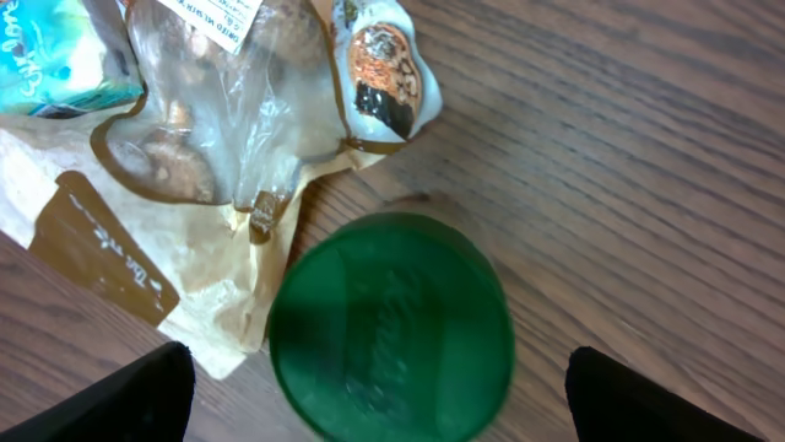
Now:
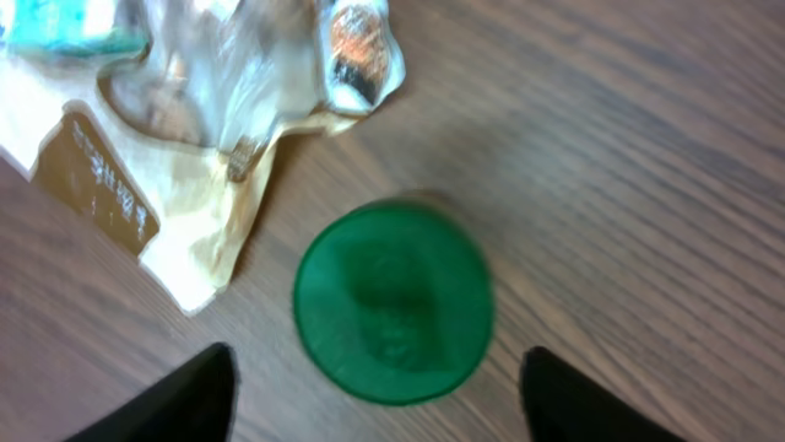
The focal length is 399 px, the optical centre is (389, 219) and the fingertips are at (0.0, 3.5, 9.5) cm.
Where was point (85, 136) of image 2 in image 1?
[84, 209]
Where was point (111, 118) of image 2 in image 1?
[110, 185]
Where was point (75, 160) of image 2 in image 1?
[76, 234]
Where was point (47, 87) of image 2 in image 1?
[36, 159]
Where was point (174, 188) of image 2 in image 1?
[190, 256]
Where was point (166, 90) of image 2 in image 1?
[169, 144]
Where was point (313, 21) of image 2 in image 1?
[329, 49]
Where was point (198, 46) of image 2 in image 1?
[200, 91]
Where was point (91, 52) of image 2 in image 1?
[80, 112]
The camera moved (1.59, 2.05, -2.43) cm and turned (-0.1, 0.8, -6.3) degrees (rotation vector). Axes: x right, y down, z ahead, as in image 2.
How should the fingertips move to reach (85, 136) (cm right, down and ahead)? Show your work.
Match in image 1: (84, 209)
Lens distortion: small
With the camera's turn undone = (84, 209) rotated by (0.1, -0.8, 6.3) degrees = (78, 174)
Shift in y = 174 − 136 = 38 px
Pixels from centre = 174 − 219 = -45 px
Depth = (focal length × move down − pixels from centre × move ahead) ÷ shift = (399 × 2.05 − (-45) × (-2.43)) ÷ 38 = (817.95 − 109.35) ÷ 38 = 708.6 ÷ 38 = 18.6 cm
Right of the camera ≈ -14.3 cm
Down from the camera ≈ -3.9 cm
Offset = (right, down, depth) − fingertips = (-14.3, -3.9, 18.6) − (0.0, 3.5, 9.5) = (-14.3, -7.4, 9.1) cm
Would the fingertips close on that exact spot? no
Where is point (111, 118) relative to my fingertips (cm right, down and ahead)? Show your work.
Match in image 1: (110, 185)
Lens distortion: small
With the camera's turn undone = (110, 185) rotated by (0.1, -0.8, 6.3) degrees = (107, 153)
Shift in y = 153 − 118 = 35 px
Pixels from centre = 153 − 219 = -66 px
Depth = (focal length × move down − pixels from centre × move ahead) ÷ shift = (399 × 2.05 − (-66) × (-2.43)) ÷ 35 = (817.95 − 160.38) ÷ 35 = 657.57 ÷ 35 = 18.8 cm
Right of the camera ≈ -13.3 cm
Down from the camera ≈ -4.8 cm
Offset = (right, down, depth) − fingertips = (-13.3, -4.8, 18.8) − (0.0, 3.5, 9.5) = (-13.3, -8.3, 9.3) cm
Would the fingertips close on that exact spot? no
